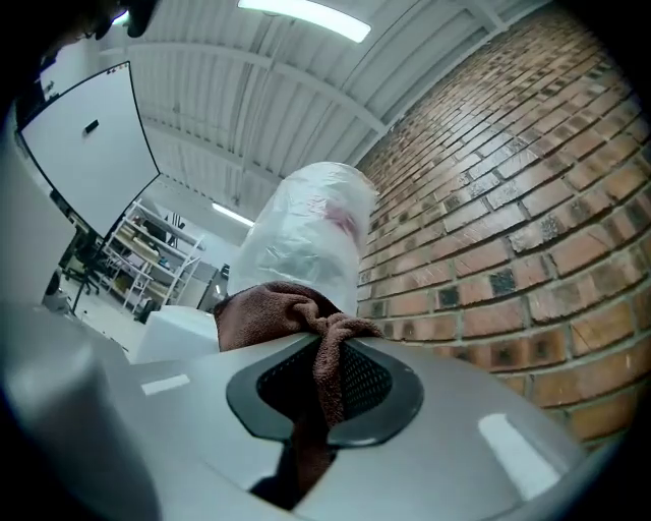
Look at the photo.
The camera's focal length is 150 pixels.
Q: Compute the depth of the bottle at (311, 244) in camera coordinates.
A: 231 mm.
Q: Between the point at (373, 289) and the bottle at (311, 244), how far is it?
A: 325 mm.
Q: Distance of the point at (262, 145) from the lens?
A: 1834 mm.
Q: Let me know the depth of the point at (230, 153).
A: 1951 mm.
